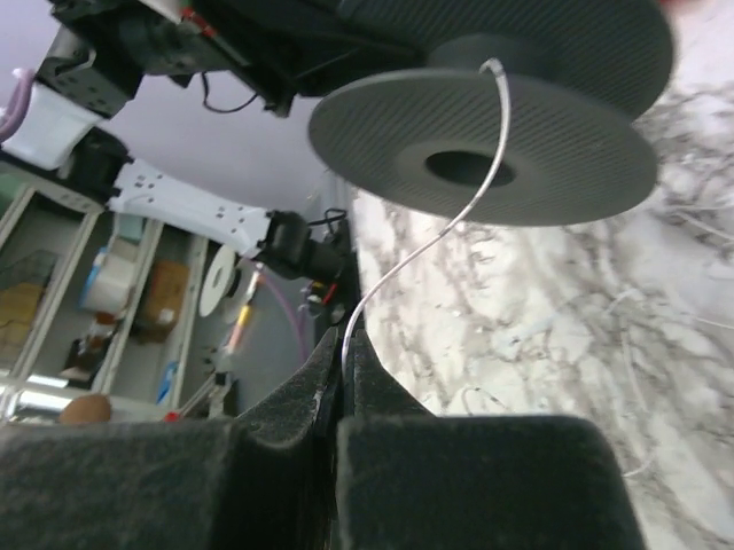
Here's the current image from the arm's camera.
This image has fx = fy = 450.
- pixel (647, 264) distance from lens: 333 mm
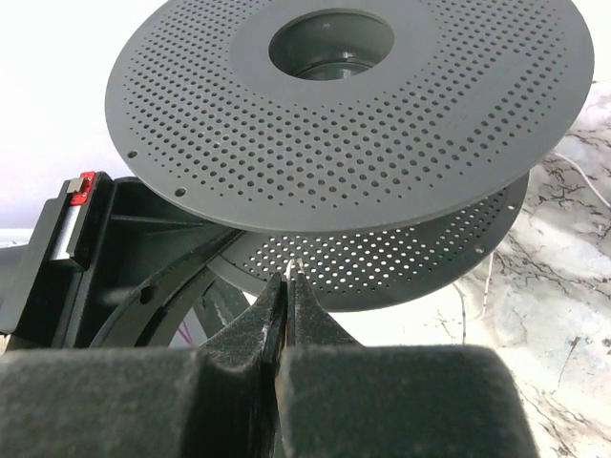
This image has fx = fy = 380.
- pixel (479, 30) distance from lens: 146 mm
